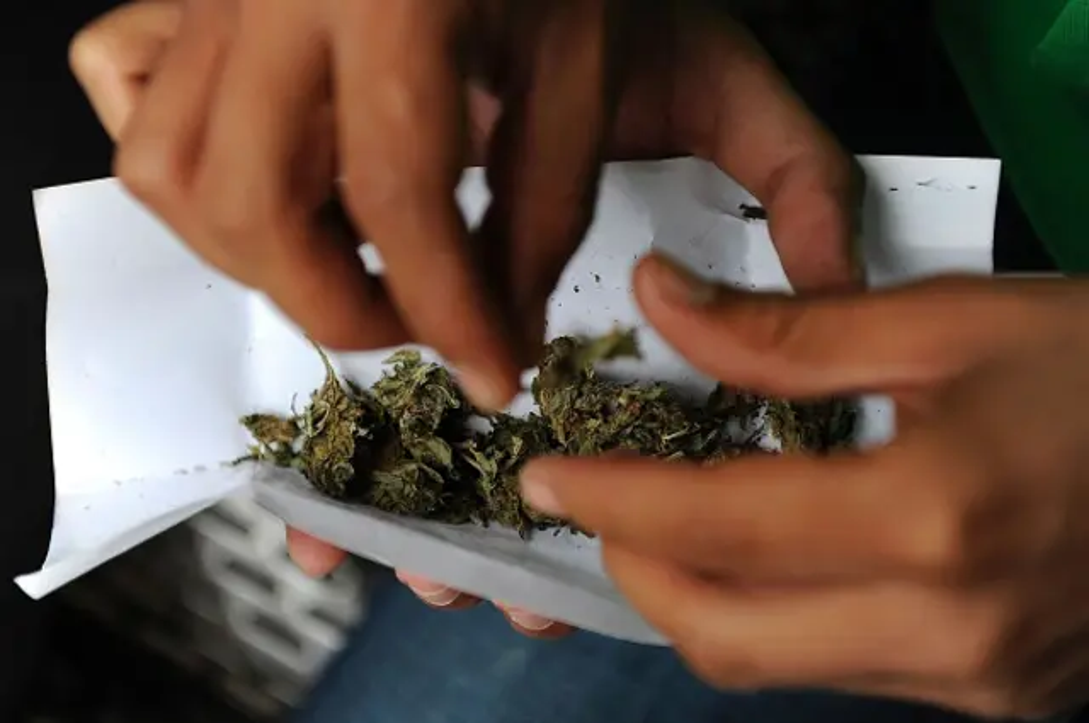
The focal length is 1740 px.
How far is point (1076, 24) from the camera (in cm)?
30.4
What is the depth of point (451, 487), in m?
0.34
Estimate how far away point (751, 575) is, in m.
0.23
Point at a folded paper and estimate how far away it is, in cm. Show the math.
Pixel: (242, 361)
Opposite edges: (51, 429), (991, 252)
Size in pixels = sqrt((991 - 51)^2 + (429 - 252)^2) = 957 px
Real size: about 18.5 cm
Depth = focal length * real size / size in pixels = 1740 * 18.5 / 957 = 33.6 cm
